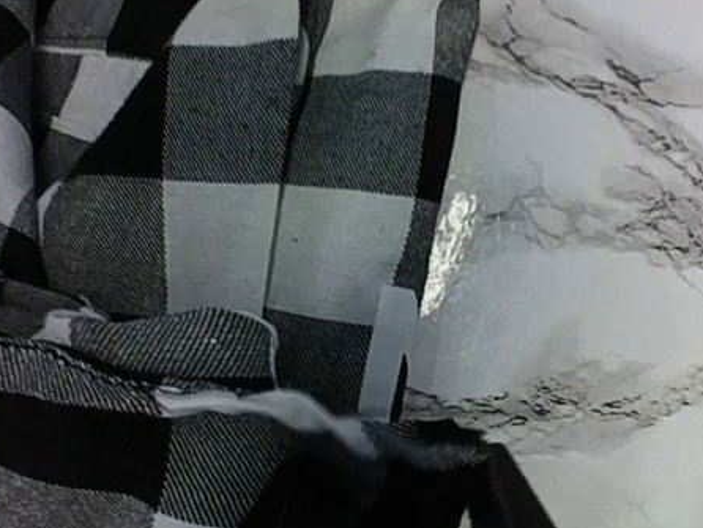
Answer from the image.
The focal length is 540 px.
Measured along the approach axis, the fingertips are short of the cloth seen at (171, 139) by 7.6 centimeters.
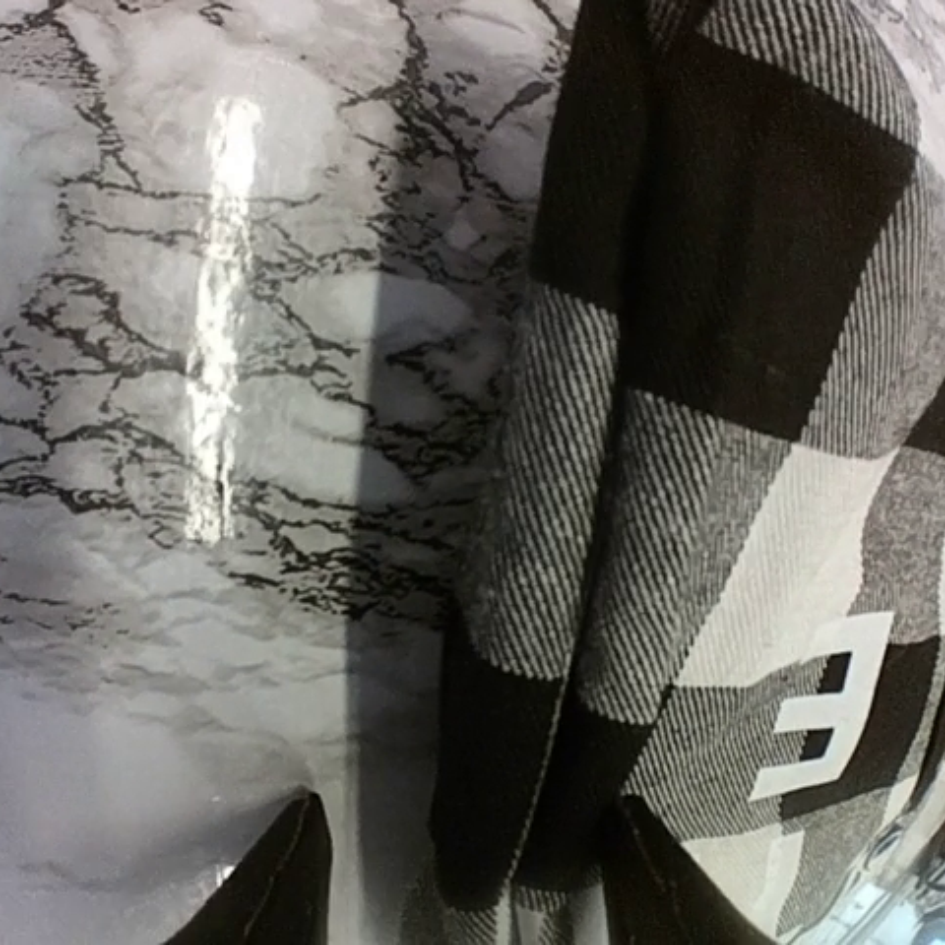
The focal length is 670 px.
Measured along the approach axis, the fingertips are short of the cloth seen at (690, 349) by 0.7 centimeters.
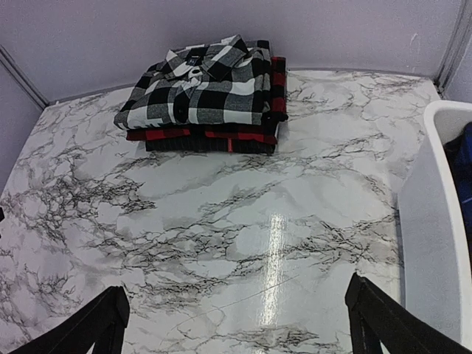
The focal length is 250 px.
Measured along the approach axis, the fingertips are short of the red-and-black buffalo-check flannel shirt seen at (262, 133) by 29.5 centimeters.
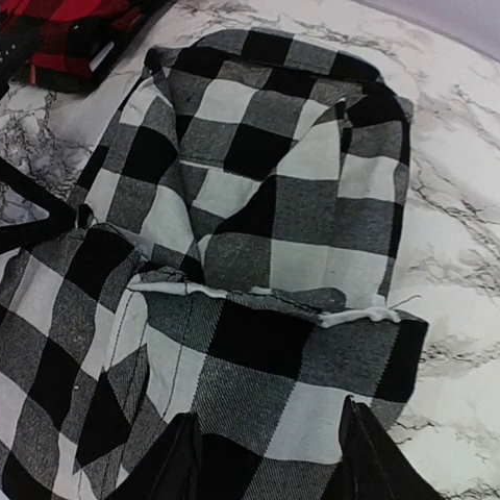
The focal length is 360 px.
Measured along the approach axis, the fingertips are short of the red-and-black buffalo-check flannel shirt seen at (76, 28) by 22.7 centimeters.
